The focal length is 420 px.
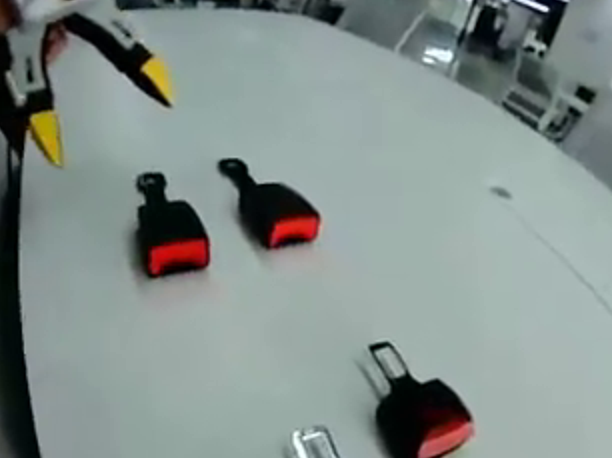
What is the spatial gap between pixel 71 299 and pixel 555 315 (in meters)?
0.434

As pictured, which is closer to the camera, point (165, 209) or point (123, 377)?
point (123, 377)

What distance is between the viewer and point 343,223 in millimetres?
403

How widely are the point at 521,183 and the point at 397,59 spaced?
0.809m

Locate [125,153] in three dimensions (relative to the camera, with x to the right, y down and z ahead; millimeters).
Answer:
(-199, -94, 442)

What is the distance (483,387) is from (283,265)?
181 mm

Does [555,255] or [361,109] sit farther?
[361,109]

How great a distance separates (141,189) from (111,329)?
0.561 feet

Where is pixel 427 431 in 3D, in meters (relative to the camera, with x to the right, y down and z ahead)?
(0.069, 0.109, 0.208)

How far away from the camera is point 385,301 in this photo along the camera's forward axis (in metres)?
0.327

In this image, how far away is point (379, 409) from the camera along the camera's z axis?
233mm

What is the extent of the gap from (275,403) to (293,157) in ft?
1.067

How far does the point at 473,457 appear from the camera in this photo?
0.226m

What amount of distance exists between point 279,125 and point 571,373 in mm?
460

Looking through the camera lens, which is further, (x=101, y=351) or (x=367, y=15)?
(x=367, y=15)

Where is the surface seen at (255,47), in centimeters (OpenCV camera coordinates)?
(-12.1, -46.6, 99.7)

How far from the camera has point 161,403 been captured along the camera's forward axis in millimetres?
216

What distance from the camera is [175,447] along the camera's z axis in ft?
0.642

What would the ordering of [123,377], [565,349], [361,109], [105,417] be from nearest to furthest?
1. [105,417]
2. [123,377]
3. [565,349]
4. [361,109]

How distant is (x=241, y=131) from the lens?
53.5 centimetres

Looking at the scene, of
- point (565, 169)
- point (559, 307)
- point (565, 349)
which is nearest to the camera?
point (565, 349)

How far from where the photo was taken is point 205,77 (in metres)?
0.717

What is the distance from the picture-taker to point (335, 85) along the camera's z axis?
81.1cm
